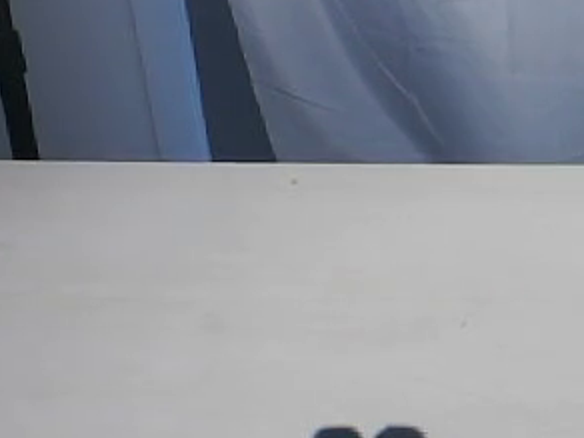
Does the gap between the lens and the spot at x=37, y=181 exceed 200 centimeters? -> no
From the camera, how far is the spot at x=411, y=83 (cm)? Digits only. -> 92.6
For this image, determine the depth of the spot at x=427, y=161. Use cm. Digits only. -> 98.6
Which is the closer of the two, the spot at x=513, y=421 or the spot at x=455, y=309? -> spot at x=513, y=421
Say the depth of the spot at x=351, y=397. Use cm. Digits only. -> 46.8
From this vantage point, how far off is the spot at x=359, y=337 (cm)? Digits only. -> 51.4
